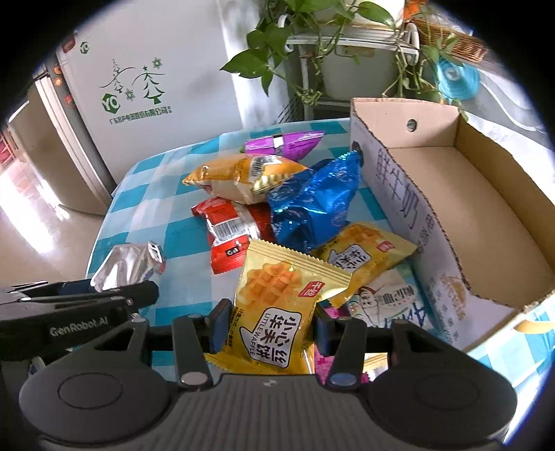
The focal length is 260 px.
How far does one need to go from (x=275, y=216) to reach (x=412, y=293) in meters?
0.126

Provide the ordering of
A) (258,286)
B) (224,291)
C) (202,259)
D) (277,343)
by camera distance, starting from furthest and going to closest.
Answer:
(202,259) → (224,291) → (258,286) → (277,343)

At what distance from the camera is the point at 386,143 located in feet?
1.023

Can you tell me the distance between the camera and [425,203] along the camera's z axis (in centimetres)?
16.8

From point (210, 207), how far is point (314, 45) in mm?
308

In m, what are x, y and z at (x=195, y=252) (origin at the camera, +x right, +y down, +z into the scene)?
(-0.076, 0.015, 0.254)

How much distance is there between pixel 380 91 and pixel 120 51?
0.615 m

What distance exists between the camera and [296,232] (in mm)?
197

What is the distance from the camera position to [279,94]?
566 millimetres

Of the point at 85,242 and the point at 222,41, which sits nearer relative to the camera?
the point at 222,41

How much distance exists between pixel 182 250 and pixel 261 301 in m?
0.155

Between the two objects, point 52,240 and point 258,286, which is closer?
point 258,286

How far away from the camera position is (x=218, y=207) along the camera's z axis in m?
0.249

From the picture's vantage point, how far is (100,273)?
183 mm

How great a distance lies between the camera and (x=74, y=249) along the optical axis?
2.396 ft

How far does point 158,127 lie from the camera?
49.6 centimetres

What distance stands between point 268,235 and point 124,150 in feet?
1.924

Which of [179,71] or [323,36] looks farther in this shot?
[179,71]

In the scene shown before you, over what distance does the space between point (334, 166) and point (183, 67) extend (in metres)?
0.367

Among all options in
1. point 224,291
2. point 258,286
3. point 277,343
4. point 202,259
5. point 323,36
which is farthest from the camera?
point 323,36

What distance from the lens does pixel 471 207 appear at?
0.235 metres

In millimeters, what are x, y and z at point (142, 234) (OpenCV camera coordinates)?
(-153, -4, 283)

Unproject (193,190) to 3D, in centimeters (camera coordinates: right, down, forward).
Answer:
(-10.2, -6.3, 33.0)
